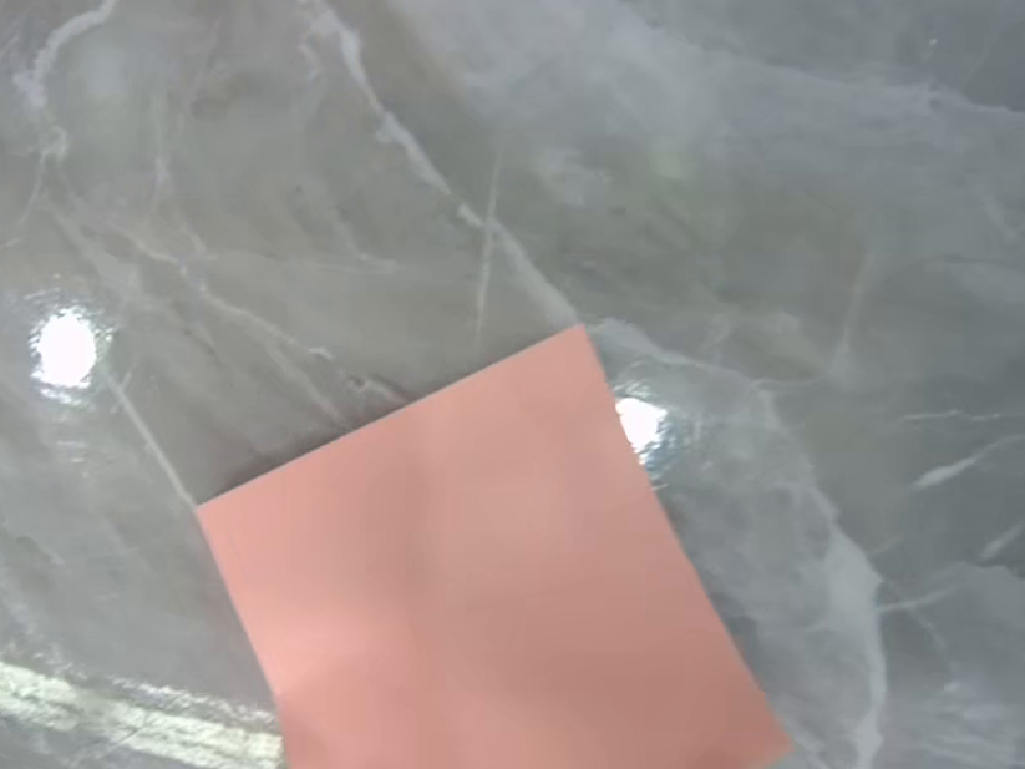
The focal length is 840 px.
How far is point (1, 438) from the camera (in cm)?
16.1
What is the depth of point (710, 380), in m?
0.156
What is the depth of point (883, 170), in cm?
15.6
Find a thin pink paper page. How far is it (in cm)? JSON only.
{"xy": [514, 688], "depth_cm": 15.2}
